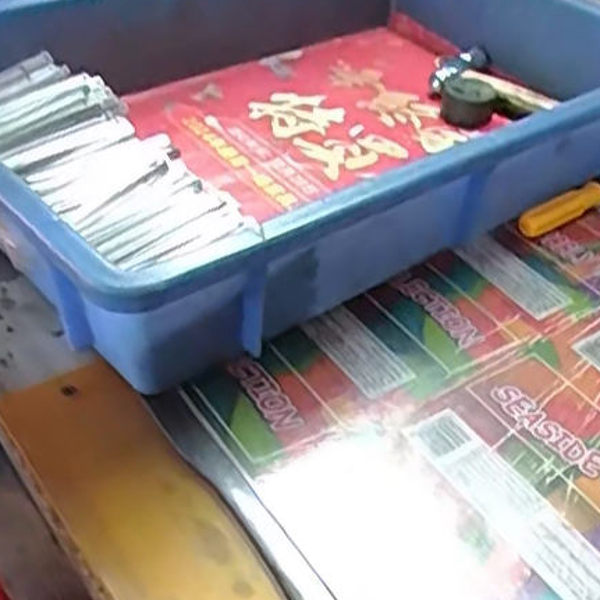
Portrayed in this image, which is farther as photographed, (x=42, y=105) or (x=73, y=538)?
(x=42, y=105)

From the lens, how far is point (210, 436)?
34.2 centimetres

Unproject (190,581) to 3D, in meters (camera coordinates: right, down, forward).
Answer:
(-0.042, 0.107, 0.297)

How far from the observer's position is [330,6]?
2.246ft

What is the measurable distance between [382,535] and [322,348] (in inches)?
4.24

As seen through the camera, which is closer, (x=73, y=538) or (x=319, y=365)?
(x=73, y=538)

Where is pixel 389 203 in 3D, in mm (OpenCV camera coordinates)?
(42, -44, 378)

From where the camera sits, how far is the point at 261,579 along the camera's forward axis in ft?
0.978

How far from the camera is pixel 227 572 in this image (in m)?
0.300

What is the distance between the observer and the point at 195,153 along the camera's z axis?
1.699 feet

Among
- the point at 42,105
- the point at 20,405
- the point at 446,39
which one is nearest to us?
the point at 20,405

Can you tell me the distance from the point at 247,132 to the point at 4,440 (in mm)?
282

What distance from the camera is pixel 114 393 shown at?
354mm

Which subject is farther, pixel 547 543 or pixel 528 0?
pixel 528 0

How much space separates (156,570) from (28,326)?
0.540 feet

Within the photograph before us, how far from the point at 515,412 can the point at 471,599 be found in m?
0.107

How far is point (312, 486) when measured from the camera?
329 mm

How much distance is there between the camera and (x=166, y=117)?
1.762ft

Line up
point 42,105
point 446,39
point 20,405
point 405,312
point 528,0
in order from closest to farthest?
point 20,405 < point 405,312 < point 42,105 < point 528,0 < point 446,39

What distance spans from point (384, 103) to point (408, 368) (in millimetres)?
267

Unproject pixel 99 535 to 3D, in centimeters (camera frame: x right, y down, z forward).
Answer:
(-7.9, 9.3, 30.9)

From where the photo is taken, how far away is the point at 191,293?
0.318 m

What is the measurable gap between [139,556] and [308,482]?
0.075m
